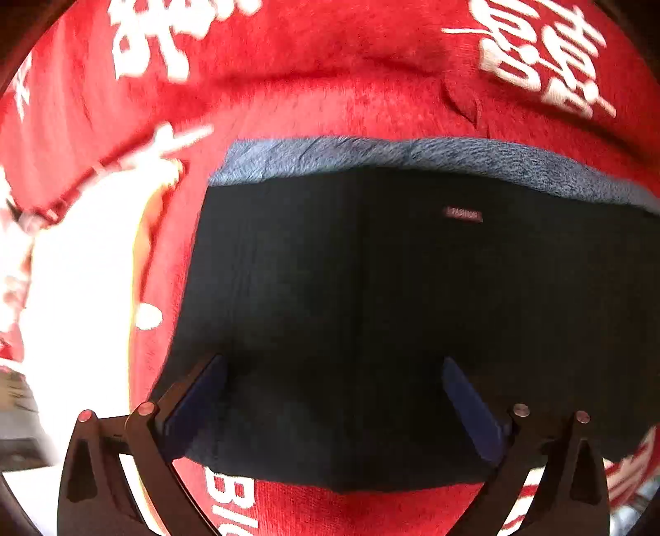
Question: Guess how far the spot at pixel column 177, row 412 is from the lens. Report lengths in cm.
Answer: The depth is 7.0 centimeters.

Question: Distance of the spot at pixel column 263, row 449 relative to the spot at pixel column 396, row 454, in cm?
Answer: Straight line: 6.8 centimeters.

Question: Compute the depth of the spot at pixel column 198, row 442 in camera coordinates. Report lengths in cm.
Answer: 11.1 centimeters.

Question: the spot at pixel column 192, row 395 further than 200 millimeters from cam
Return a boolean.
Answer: False

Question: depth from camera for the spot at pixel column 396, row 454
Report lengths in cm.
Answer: That's 10.3 centimeters.

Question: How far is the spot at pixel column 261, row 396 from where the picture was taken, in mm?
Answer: Depth: 122 millimeters.

